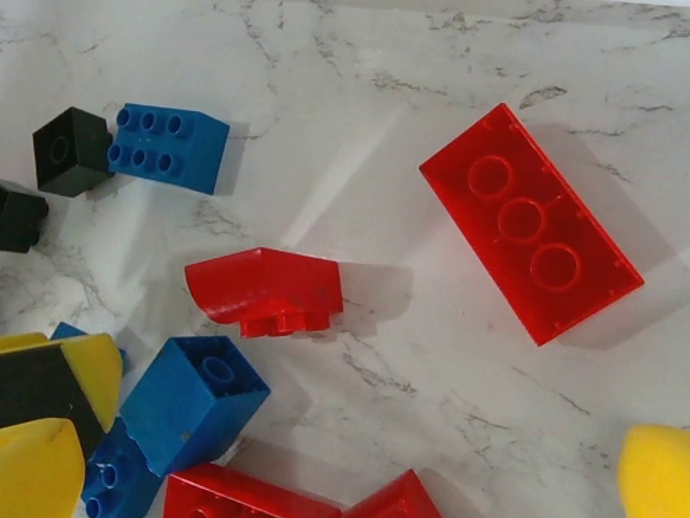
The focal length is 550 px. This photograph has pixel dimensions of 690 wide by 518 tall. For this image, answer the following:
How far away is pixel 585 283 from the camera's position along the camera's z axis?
14.5cm

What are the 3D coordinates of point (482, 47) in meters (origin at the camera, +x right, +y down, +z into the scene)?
(0.048, -0.073, 0.186)

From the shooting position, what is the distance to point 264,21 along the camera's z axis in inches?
9.23

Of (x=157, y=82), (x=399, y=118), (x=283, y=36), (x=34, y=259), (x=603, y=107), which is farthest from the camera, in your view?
(x=34, y=259)

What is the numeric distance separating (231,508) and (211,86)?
175 millimetres

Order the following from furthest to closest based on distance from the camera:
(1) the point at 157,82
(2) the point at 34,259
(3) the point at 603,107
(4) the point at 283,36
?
1. (2) the point at 34,259
2. (1) the point at 157,82
3. (4) the point at 283,36
4. (3) the point at 603,107

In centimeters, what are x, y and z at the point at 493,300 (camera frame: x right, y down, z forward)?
(4.8, 1.3, 17.6)

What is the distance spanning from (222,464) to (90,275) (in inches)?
4.66

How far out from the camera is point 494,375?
0.570 feet

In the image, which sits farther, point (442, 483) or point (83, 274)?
point (83, 274)

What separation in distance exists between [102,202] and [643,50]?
9.54 inches

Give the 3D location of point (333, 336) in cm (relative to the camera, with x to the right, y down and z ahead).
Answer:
(-0.4, 2.9, 20.3)

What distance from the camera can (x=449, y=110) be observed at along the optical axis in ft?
0.623

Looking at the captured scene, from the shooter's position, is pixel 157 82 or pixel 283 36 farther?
pixel 157 82

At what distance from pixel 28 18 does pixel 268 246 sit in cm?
23.7

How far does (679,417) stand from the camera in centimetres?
14.9

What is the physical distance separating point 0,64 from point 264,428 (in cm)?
28.7

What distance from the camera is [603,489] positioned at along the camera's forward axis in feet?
0.513

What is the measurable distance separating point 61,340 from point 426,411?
12.5 centimetres

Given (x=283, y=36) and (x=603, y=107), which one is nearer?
(x=603, y=107)

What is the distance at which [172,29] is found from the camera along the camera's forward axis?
262mm

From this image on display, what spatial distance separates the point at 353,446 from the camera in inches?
7.65

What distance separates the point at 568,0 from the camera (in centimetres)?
17.4
